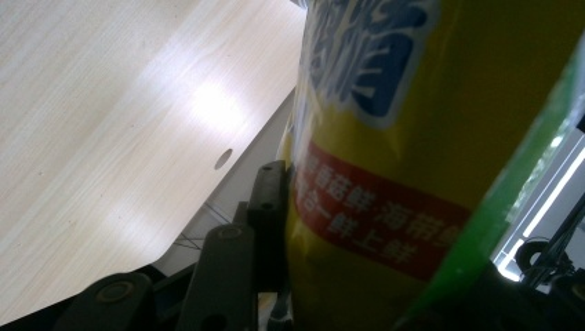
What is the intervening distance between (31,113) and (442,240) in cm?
24.2

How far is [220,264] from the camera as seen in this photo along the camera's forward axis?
0.07 meters

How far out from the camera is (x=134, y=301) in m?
0.06

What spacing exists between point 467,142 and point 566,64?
1.7 cm

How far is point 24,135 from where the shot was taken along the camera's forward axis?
198mm

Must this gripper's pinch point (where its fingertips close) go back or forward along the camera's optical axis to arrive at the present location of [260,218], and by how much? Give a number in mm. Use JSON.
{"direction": "back", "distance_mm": 27}

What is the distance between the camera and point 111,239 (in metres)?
0.42

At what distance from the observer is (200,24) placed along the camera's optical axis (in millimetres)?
269

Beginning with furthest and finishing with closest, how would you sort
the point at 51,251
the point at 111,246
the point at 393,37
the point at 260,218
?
1. the point at 111,246
2. the point at 51,251
3. the point at 260,218
4. the point at 393,37

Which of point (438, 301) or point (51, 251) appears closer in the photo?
point (438, 301)

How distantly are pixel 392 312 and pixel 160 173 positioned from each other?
1.329ft

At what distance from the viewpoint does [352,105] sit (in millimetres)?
55

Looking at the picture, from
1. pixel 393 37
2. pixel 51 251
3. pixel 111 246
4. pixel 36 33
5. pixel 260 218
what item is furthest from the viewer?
pixel 111 246

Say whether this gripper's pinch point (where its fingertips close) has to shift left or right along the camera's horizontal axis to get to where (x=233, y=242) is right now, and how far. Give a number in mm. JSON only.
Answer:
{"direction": "left", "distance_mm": 23}

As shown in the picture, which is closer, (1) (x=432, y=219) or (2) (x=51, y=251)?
(1) (x=432, y=219)

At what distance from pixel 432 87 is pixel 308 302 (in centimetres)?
5.2

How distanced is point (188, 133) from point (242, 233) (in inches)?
13.83

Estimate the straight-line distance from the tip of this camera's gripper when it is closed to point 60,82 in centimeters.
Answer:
18.7

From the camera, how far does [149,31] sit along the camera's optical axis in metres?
0.23

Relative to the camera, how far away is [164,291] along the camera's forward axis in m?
0.07

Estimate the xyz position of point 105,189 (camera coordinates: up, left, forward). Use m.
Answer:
(-0.027, 0.204, 0.327)

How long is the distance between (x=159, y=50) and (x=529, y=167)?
0.27m

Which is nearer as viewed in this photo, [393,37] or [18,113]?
[393,37]

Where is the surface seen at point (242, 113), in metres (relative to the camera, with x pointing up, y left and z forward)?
(0.088, 0.084, 0.511)

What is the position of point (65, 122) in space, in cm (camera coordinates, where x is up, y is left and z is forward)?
(3.2, 16.5, 21.7)

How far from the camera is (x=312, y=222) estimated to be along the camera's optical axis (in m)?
0.06

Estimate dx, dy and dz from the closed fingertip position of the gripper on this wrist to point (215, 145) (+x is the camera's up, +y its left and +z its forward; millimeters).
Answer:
(41, 139, 404)
